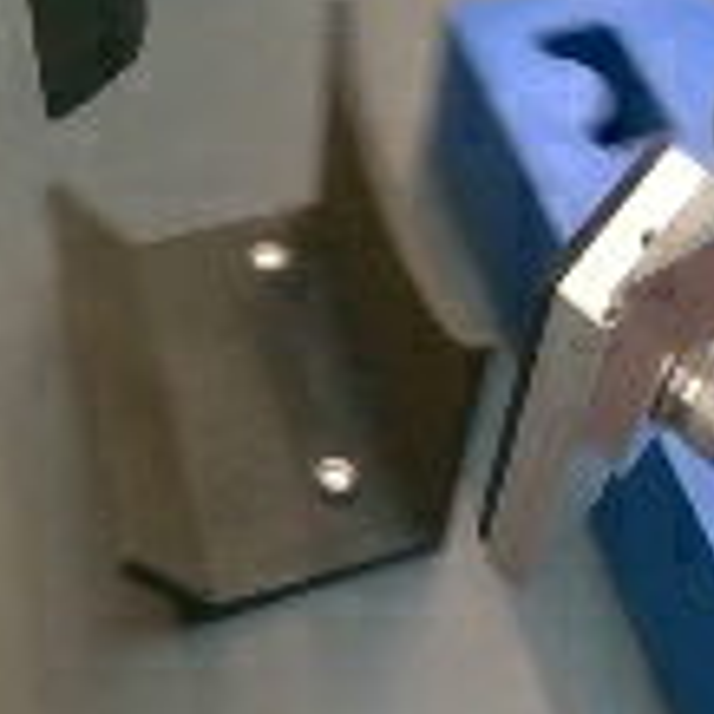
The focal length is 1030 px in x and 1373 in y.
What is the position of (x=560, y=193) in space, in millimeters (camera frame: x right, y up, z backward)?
(65, 39, -348)

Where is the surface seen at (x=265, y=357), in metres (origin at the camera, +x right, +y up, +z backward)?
(-0.032, 0.000, -0.356)

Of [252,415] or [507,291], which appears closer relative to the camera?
[252,415]

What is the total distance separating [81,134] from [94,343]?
121mm

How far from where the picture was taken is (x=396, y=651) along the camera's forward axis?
313 millimetres

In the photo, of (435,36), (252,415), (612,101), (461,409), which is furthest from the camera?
(435,36)

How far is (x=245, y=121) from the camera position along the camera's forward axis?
428 millimetres

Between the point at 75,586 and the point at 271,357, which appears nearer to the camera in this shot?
the point at 75,586

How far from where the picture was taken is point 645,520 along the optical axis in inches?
12.32

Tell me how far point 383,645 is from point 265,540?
4.4 cm

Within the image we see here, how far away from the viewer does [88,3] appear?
0.148 meters

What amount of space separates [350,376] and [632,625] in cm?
10.9

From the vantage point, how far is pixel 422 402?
0.317m

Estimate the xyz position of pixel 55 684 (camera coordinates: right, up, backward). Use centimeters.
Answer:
(-9.0, -7.3, -29.3)

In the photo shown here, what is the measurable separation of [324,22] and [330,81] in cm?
11.8

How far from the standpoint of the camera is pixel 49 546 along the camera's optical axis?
0.316 metres

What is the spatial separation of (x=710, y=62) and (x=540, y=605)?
6.61 inches

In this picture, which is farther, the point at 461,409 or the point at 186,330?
the point at 186,330

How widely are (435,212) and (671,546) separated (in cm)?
15.0

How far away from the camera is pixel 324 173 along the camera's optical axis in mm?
375

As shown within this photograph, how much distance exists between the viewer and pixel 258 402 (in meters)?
0.346

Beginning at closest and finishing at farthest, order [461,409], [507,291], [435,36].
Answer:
[461,409] → [507,291] → [435,36]

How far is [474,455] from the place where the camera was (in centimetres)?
35.3
